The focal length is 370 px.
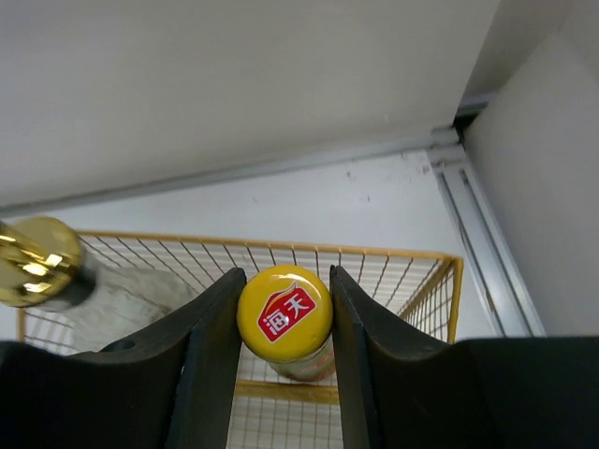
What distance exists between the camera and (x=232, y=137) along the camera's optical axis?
486 millimetres

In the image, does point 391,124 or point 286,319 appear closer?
point 286,319

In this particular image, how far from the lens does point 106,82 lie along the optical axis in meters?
0.385

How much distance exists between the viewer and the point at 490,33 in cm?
41.3

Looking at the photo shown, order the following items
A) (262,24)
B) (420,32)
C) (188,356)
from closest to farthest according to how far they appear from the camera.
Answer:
1. (188,356)
2. (262,24)
3. (420,32)

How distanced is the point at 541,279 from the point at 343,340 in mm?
427

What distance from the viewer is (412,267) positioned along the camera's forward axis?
0.434 metres

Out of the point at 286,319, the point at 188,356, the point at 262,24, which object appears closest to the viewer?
the point at 188,356

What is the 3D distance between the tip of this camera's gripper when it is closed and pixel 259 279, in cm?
2.5

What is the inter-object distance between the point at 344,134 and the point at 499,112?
0.676 feet

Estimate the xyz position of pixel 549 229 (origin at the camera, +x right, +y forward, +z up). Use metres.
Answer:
(0.280, 0.413, -0.003)

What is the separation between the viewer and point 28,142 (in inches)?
17.28

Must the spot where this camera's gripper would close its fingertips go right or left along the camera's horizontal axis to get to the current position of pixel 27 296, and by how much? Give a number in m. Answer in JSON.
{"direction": "left", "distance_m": 0.091}

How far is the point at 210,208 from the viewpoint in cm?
49.4

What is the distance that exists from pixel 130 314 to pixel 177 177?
1.258 feet

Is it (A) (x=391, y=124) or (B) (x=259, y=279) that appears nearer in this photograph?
(B) (x=259, y=279)

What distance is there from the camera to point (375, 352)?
0.067 meters

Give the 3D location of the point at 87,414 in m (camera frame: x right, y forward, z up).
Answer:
(-0.026, 0.045, -0.023)

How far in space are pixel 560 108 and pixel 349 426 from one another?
440 millimetres

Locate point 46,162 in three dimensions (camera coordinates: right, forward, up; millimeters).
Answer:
(-328, 470, 84)

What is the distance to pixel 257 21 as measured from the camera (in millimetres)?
353

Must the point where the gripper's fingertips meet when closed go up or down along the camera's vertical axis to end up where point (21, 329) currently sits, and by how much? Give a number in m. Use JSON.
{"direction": "down", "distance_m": 0.043}

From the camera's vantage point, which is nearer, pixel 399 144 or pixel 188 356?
pixel 188 356

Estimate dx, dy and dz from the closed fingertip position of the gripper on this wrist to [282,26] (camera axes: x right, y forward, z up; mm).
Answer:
(-14, 213, 217)

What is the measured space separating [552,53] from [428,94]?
0.135 m

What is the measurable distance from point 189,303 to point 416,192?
43.1cm

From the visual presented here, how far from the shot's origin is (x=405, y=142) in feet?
1.736
